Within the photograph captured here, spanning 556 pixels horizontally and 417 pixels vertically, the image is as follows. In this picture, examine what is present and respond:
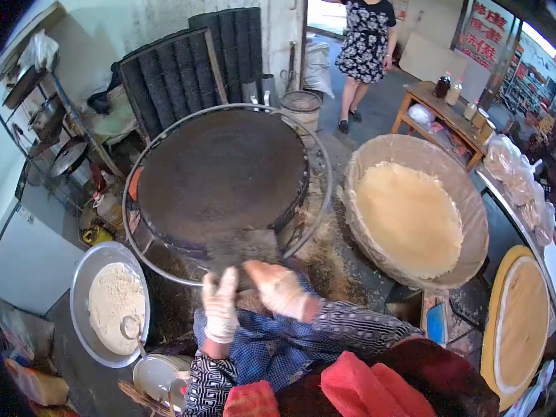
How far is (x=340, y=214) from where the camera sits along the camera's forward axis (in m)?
1.20

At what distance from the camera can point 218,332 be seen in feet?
1.04

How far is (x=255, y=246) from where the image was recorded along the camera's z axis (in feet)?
1.77

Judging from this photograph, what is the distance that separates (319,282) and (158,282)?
866 mm

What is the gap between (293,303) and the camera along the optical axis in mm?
394

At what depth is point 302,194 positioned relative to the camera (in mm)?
651

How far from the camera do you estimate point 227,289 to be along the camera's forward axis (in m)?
0.36

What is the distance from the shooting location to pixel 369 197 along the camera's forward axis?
1008mm

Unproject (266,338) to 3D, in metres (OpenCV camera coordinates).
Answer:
(-0.034, 0.355, 0.506)

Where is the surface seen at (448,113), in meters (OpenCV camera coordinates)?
(0.879, -0.499, 0.762)

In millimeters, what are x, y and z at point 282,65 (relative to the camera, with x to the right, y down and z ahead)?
(18, -1003, 1260)

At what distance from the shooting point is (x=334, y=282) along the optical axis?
1.00 meters

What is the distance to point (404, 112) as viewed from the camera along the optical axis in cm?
94.5

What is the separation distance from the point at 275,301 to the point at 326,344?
17.2 cm

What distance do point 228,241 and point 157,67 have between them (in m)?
1.12
